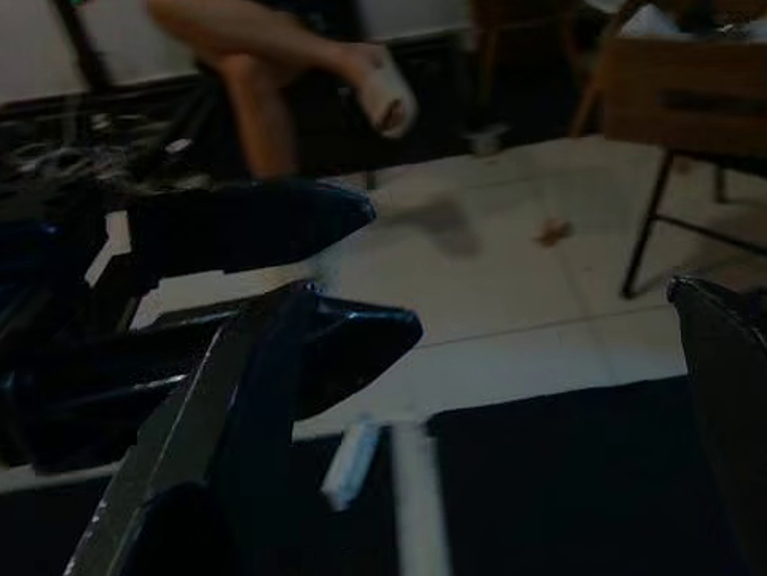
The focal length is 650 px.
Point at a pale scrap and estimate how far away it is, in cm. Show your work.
Pixel: (351, 463)
Edge pixels: (332, 507), (371, 421)
Apparent size = sqrt((371 - 332)^2 + (507 - 421)^2) = 94 px
Actual size: about 14.3 cm
Distance = focal length * actual size / apparent size = 650 * 14.3 / 94 = 98.9 cm
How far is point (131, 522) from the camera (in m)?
0.06
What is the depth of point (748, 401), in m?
0.08
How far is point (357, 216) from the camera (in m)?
0.18
